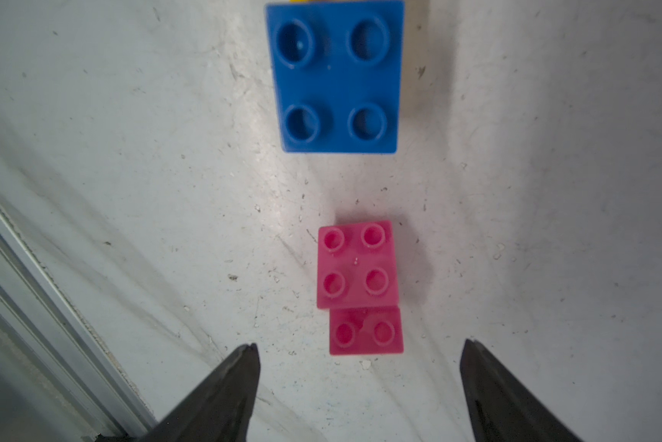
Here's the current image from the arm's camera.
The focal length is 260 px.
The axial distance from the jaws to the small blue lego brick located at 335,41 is 6 millimetres.
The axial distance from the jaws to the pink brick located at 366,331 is 13 millimetres.
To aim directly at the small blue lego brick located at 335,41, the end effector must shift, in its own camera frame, up.
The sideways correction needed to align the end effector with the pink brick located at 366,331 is 3 millimetres to the right.
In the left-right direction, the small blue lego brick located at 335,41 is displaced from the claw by 6 millimetres to the left.
